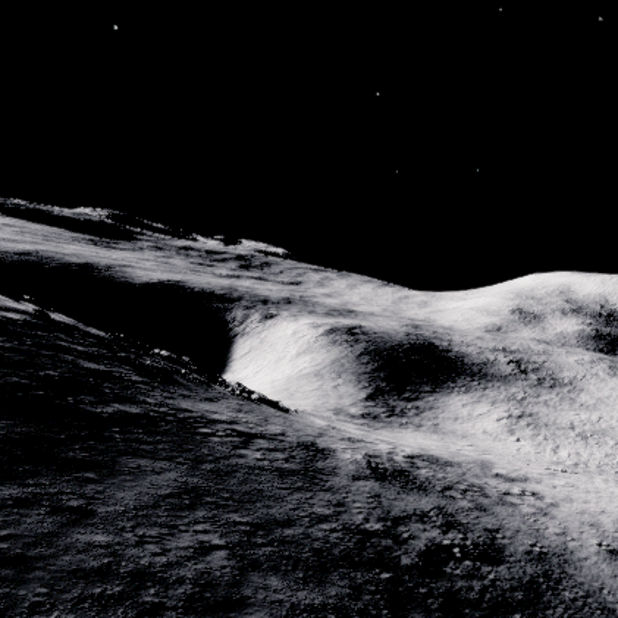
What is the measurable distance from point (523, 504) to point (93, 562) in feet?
67.9

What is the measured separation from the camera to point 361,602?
11188mm

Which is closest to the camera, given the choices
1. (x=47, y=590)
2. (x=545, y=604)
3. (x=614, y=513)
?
(x=47, y=590)

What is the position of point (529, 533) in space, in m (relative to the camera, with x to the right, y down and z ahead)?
(9.70, 10.02, 18.69)

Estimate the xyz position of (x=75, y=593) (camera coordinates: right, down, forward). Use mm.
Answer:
(-4486, 5577, 8777)

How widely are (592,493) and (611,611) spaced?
50.1 feet

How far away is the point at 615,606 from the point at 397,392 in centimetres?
5451

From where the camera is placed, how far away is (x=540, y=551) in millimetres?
17274

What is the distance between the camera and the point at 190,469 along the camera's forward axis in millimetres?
15223

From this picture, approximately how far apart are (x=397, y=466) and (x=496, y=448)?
3281 centimetres

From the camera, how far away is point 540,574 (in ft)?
50.4

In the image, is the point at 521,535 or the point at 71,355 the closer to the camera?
the point at 521,535

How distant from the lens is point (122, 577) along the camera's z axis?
9.56 meters

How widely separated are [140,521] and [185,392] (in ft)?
40.0

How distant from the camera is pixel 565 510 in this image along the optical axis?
2269 centimetres

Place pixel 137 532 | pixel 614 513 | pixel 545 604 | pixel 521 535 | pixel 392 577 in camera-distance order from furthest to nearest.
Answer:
pixel 614 513, pixel 521 535, pixel 545 604, pixel 392 577, pixel 137 532

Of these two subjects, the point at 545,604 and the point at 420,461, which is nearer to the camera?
the point at 545,604

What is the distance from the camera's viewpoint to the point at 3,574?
28.6 feet

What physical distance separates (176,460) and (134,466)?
1.60m

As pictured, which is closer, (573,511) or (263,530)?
(263,530)

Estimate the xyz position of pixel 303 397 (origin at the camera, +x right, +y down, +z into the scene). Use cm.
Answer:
(-65, 1255, 6237)

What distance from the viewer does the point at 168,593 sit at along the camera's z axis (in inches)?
374

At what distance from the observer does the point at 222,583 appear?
1030 centimetres
